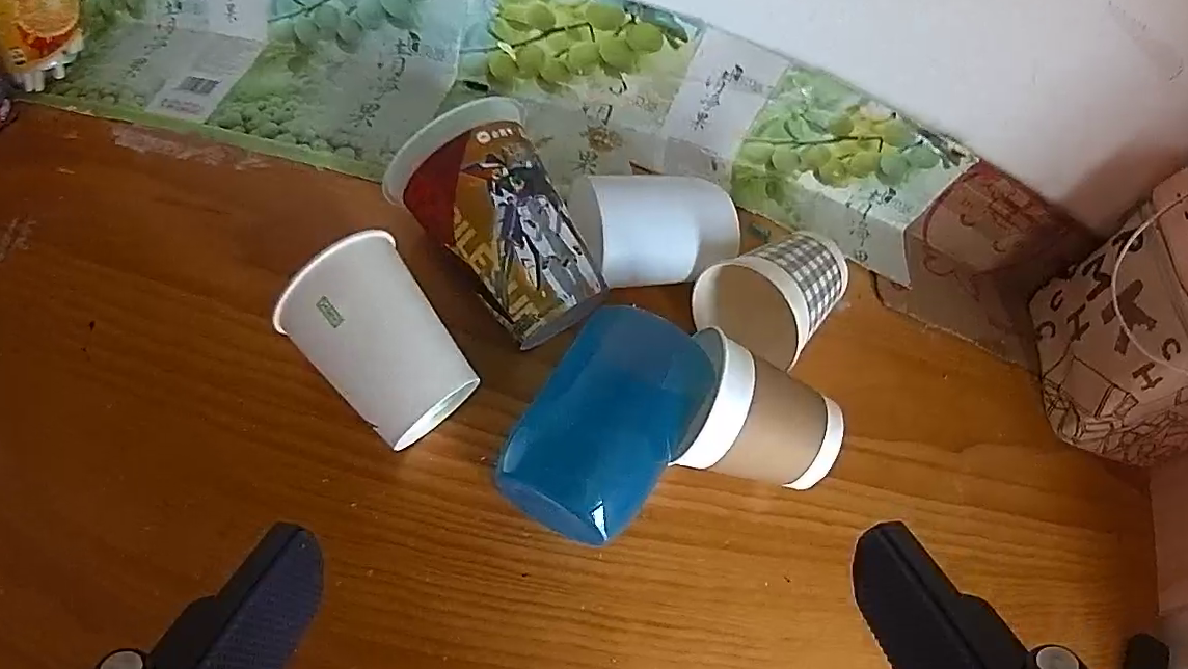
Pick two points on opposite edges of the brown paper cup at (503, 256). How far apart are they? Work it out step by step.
Actual span ≈ 12.5 cm
Edge pixels: (435, 118), (545, 339)
Apparent span = √((545 - 435)² + (339 - 118)²) = 247 px
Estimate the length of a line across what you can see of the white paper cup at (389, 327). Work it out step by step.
Actual span ≈ 5.9 cm
Edge pixels: (331, 384), (423, 295)
Apparent span = √((423 - 331)² + (384 - 295)²) = 128 px
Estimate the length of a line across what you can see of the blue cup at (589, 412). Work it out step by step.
Actual span ≈ 6.7 cm
Edge pixels: (545, 383), (667, 464)
Apparent span = √((667 - 545)² + (464 - 383)²) = 146 px
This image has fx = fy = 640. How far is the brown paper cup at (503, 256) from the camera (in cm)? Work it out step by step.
Distance from the camera = focal length · actual span / apparent span = 640 · 12.5 / 247 = 32.4 cm
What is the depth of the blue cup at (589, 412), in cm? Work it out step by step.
Distance from the camera = focal length · actual span / apparent span = 640 · 6.7 / 146 = 29.4 cm
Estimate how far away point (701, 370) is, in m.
0.295
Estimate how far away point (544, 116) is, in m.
0.433
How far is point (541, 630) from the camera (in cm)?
28.3
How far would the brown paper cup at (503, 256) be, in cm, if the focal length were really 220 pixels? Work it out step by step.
Distance from the camera = focal length · actual span / apparent span = 220 · 12.5 / 247 = 11.1 cm
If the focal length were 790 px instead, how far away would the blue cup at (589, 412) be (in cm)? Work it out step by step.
Distance from the camera = focal length · actual span / apparent span = 790 · 6.7 / 146 = 36.3 cm
